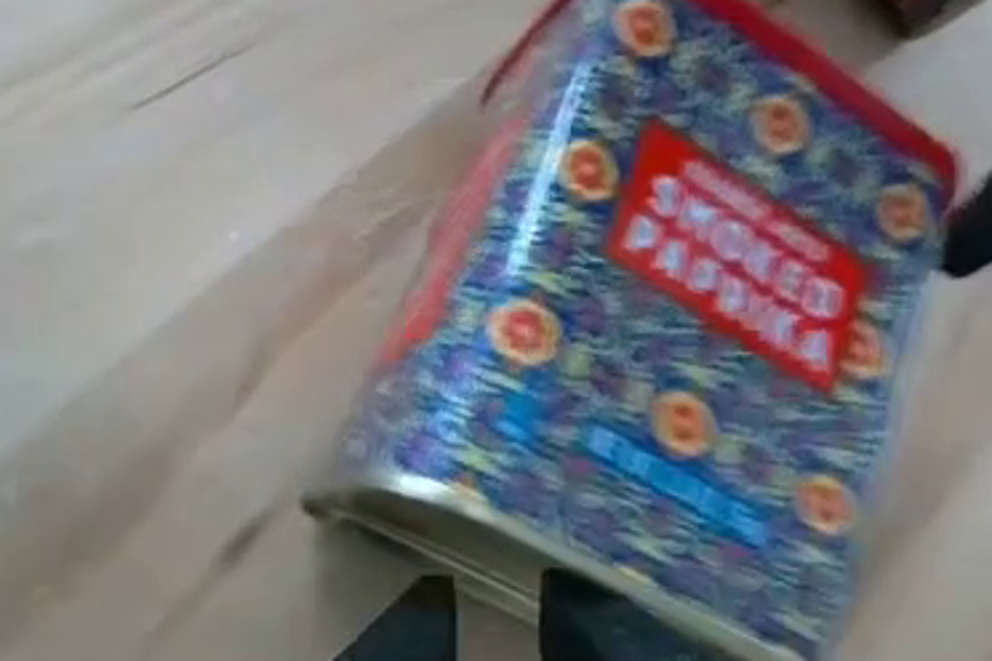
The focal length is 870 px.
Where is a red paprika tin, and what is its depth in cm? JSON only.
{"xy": [622, 425], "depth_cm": 10.0}
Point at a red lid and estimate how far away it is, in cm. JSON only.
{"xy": [758, 35], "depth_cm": 11.4}
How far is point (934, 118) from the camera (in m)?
0.19
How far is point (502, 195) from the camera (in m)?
0.10
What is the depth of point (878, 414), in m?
0.11
